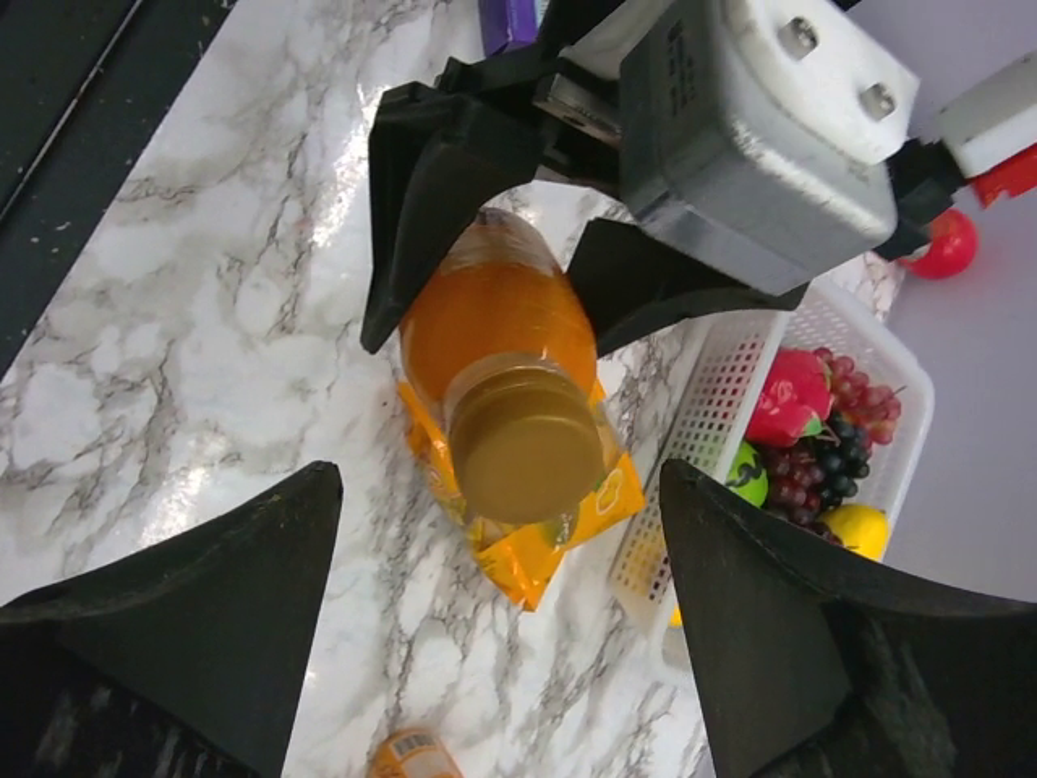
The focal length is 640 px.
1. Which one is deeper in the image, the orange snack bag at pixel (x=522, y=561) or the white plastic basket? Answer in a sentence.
Between the orange snack bag at pixel (x=522, y=561) and the white plastic basket, the one that lies farther from the camera is the white plastic basket.
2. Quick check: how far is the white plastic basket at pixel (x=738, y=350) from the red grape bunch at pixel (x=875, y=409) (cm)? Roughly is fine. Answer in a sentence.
The estimated distance from the red grape bunch at pixel (x=875, y=409) to the white plastic basket at pixel (x=738, y=350) is 18 centimetres.
